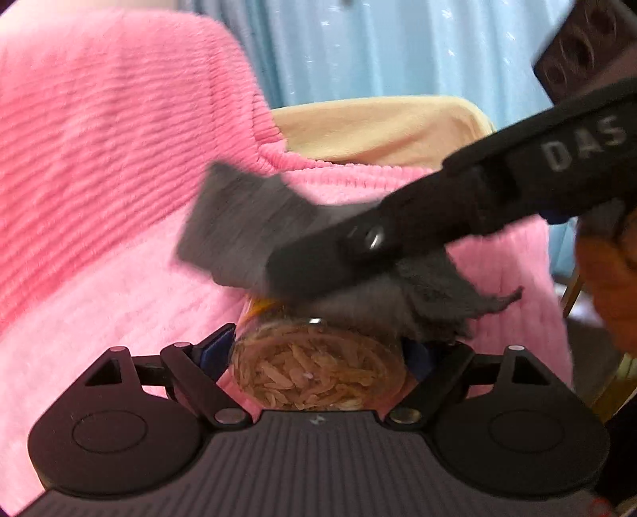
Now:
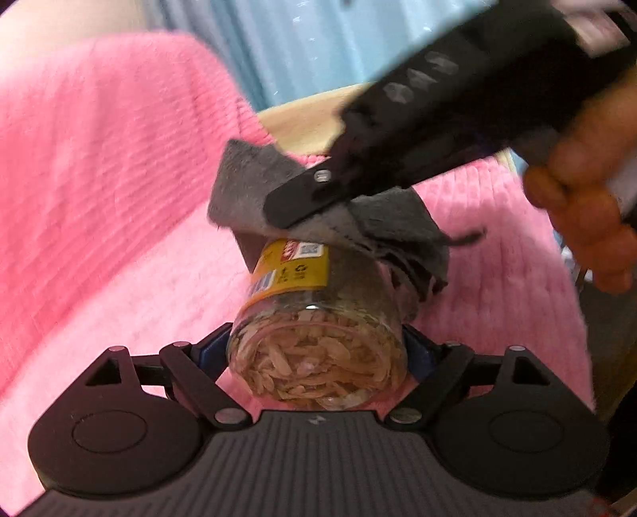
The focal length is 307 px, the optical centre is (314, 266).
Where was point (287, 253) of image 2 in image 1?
moved
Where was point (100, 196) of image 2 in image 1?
[106, 168]
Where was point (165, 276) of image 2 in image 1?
[162, 260]
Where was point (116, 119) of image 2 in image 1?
[134, 93]
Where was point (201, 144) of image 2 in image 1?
[212, 132]
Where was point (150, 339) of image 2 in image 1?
[143, 322]
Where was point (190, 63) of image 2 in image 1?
[214, 49]
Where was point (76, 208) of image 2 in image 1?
[80, 177]
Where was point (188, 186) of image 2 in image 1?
[193, 171]
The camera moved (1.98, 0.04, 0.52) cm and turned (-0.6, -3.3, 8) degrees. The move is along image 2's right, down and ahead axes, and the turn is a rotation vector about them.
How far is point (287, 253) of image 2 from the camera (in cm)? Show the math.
In image 1: it moved, so can't triangulate
Depth ≈ 13.4 cm
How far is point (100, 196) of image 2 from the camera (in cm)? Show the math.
In image 1: (106, 168)
Lens distortion: too large to triangulate
Depth ≈ 37.7 cm
